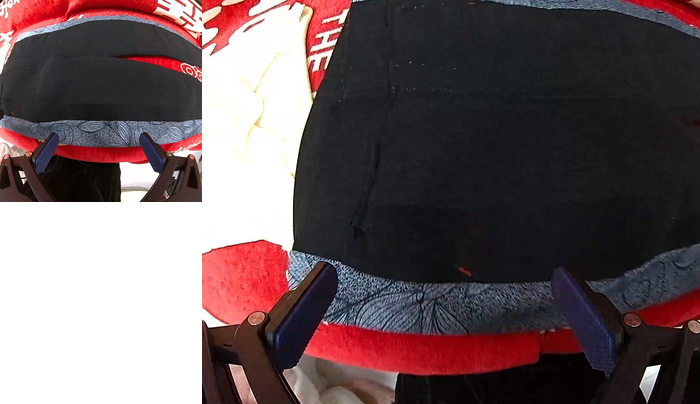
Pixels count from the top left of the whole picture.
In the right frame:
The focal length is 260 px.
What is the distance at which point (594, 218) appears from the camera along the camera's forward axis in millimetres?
158

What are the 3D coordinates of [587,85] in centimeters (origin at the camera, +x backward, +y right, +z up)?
(-17.7, 11.5, 9.5)

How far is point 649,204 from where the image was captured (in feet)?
0.510

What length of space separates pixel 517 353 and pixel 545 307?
0.225 ft

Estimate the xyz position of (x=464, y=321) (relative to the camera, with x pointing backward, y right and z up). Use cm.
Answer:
(-15.4, 0.9, -7.7)

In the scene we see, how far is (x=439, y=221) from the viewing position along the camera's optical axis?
0.527 ft

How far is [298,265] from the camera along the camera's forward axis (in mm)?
152

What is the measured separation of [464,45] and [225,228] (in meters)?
0.279

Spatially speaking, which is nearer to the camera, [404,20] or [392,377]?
[404,20]

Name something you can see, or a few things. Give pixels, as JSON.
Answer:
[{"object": "white folded cloth", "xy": [219, 155]}]

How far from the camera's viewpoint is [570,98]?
17.5cm

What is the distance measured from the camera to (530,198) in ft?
0.530

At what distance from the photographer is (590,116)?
170 mm

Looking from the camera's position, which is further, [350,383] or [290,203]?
[350,383]

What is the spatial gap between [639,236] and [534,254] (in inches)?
3.46

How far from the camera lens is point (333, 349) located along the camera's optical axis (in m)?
0.190

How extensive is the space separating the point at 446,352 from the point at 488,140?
0.551 ft
